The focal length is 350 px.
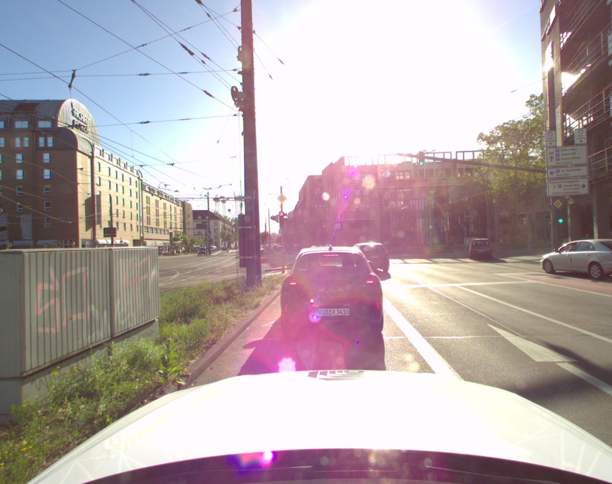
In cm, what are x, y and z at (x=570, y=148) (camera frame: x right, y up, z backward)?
(1541, 533, -1884)

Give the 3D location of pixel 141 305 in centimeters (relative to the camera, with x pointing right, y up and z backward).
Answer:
(-226, -87, -500)

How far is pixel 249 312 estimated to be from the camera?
7263 mm

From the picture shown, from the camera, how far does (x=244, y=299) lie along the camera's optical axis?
344 inches

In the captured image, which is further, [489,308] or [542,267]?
[542,267]

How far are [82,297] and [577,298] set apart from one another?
33.4 feet

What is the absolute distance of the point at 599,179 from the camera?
68.5 feet

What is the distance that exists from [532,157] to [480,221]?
30.2m

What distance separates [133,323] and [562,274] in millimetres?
15391

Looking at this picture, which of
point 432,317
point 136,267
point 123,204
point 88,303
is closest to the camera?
point 88,303

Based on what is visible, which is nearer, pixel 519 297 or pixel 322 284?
pixel 322 284

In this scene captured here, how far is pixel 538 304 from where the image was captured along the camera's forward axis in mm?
7560

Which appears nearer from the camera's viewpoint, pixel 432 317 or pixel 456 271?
pixel 432 317

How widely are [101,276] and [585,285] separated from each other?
1274cm

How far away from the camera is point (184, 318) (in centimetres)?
705

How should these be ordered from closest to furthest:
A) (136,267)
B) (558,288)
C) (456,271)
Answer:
(136,267), (558,288), (456,271)

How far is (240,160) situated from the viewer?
35.8 ft

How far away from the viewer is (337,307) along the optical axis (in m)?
5.43

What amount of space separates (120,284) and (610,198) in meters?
27.7

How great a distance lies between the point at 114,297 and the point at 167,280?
14910 mm

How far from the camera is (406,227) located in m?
77.4

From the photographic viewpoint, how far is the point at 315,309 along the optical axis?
207 inches

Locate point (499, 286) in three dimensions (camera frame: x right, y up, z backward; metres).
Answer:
(6.28, -1.41, -10.68)
